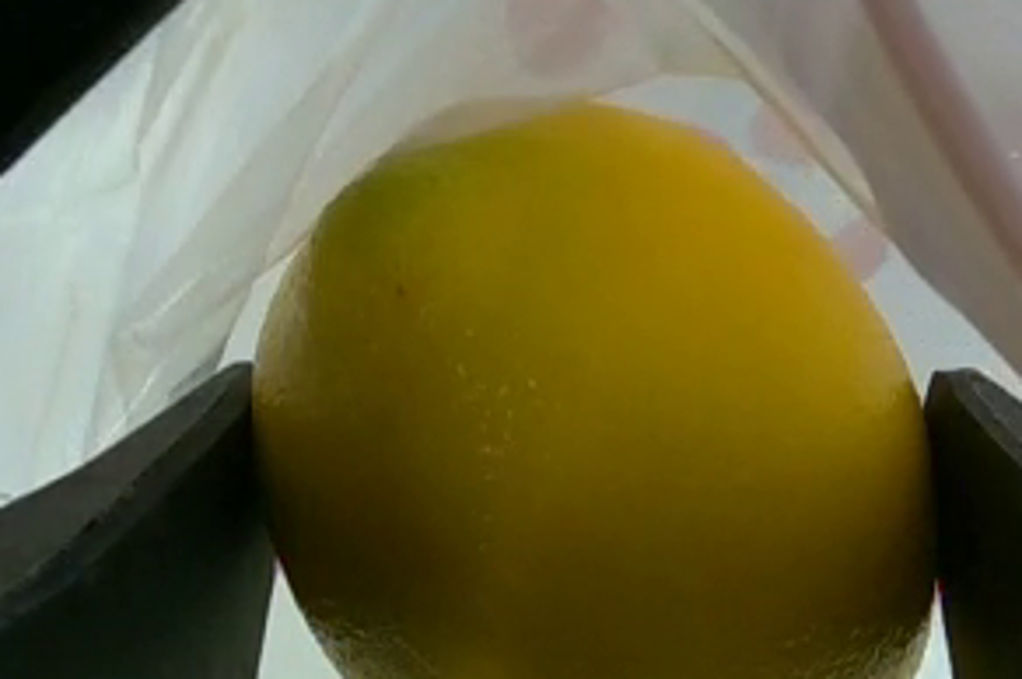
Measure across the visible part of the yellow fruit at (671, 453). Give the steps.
Actual span ≈ 5.9 cm
Edge pixels: (275, 522), (917, 412)
Apparent span = √((917 - 275)² + (522 - 412)²) = 651 px
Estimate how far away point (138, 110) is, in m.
0.322
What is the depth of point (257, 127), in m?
0.316
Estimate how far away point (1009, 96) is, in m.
0.299
